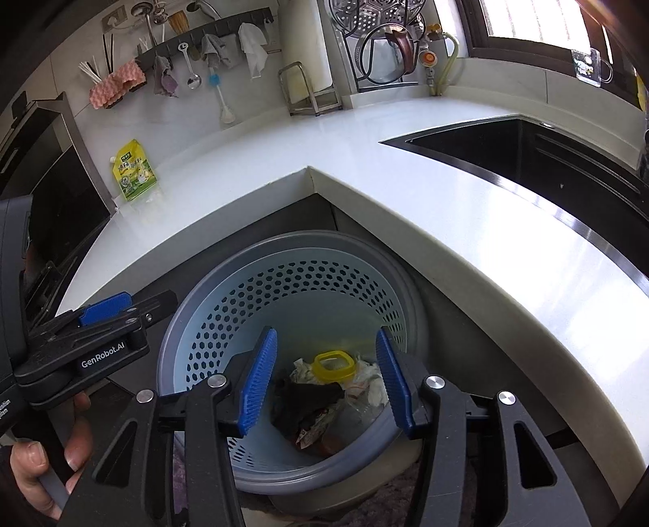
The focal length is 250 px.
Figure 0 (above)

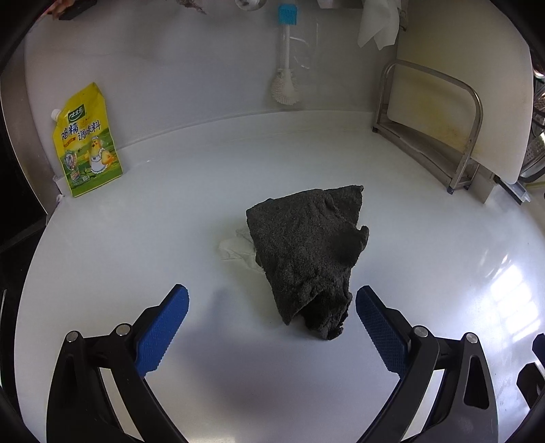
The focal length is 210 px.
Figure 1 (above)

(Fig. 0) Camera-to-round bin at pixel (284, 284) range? 0.335 metres
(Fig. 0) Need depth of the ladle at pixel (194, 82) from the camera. 0.487 metres
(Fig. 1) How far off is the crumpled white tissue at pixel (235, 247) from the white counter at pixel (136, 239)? 0.112 metres
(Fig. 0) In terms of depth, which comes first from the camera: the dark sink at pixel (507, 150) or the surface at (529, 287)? the surface at (529, 287)
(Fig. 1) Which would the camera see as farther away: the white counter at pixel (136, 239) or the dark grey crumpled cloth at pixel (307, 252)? the white counter
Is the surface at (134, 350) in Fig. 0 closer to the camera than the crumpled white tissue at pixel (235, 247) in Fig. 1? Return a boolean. true
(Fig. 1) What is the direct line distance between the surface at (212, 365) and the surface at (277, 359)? 0.043 metres
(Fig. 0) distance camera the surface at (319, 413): 0.334 metres
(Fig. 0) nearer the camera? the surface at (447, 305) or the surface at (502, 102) the surface at (447, 305)
